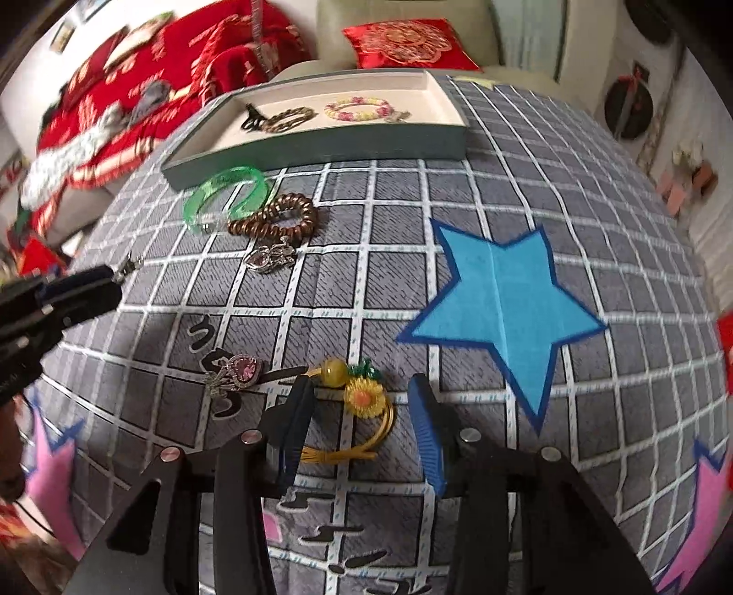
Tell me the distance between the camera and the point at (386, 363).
13.3 centimetres
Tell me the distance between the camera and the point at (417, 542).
9.1 centimetres
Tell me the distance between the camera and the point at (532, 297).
14.1 centimetres
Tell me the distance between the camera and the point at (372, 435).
11.8 centimetres
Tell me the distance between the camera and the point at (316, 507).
10.4 centimetres
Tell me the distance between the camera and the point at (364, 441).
11.7 centimetres
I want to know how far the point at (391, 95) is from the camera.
28.5 centimetres
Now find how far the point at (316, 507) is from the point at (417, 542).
4.8 centimetres
